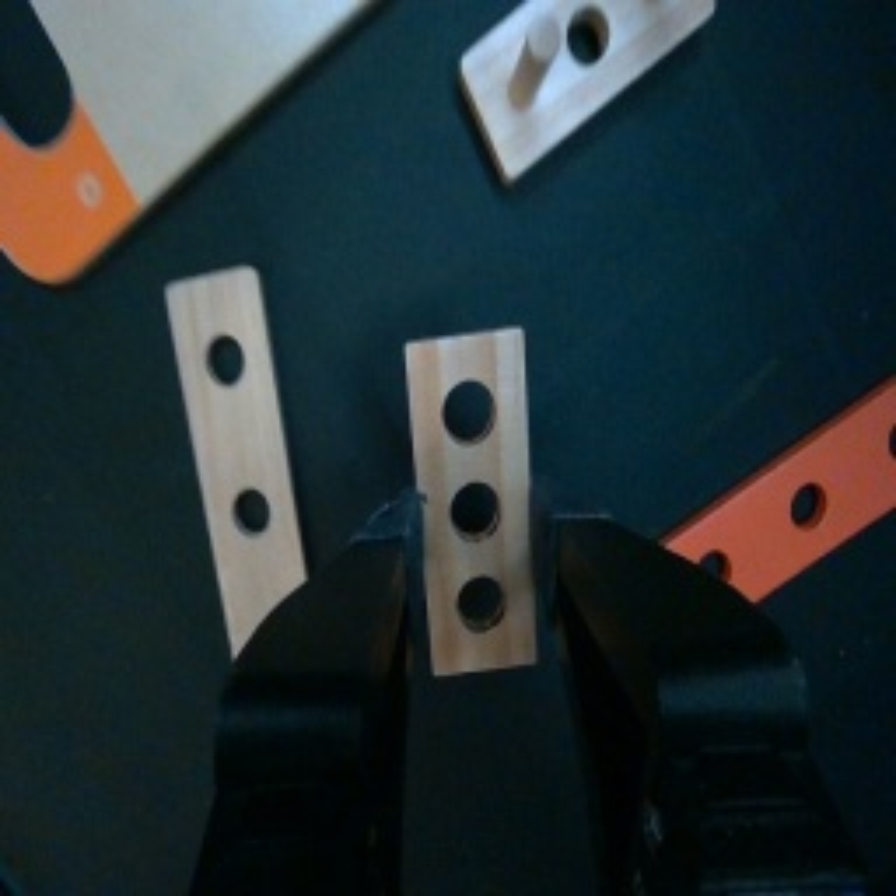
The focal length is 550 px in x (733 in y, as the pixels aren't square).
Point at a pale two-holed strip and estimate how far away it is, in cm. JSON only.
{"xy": [239, 456], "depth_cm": 17.5}
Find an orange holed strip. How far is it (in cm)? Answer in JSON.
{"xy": [803, 498], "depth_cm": 18.7}
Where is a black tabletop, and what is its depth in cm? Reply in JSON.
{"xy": [740, 316], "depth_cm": 17.8}
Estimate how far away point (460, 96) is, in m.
0.168
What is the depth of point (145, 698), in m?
0.186
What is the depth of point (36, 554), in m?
0.180
